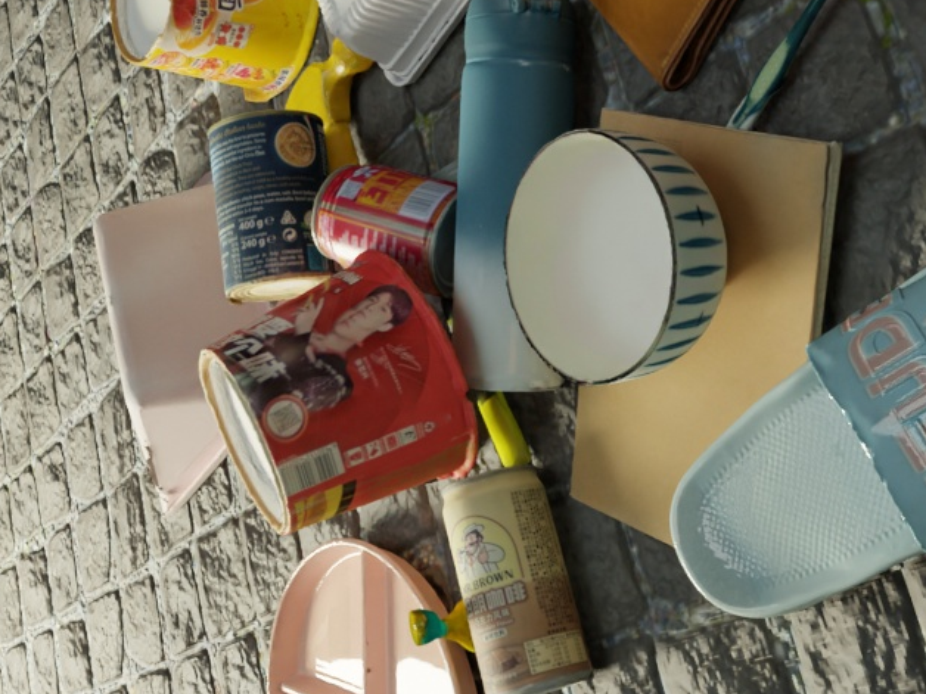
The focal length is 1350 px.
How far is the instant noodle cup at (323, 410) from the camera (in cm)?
73.5
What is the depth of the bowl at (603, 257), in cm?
63.0
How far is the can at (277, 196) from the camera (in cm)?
86.7
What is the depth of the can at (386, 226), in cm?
79.7
